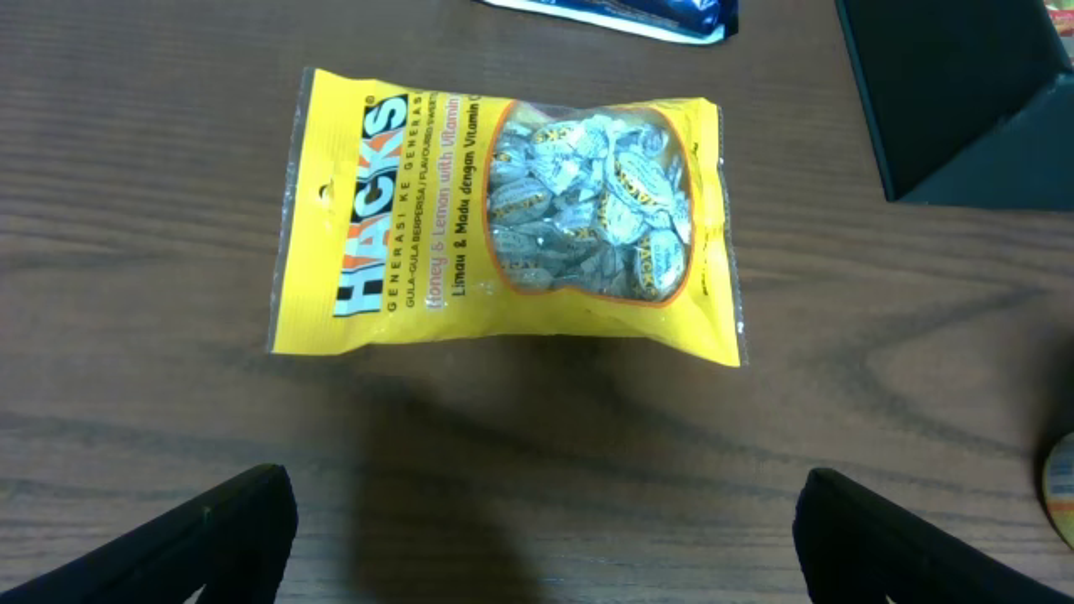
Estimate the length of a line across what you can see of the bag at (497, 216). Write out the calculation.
True span ≈ 16.6 cm
Endpoints: (284, 211), (727, 223)
Span in pixels = sqrt((727 - 284)^2 + (223 - 211)^2) = 443 px
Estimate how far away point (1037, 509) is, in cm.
20.2
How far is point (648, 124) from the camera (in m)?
0.205
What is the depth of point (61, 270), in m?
0.201
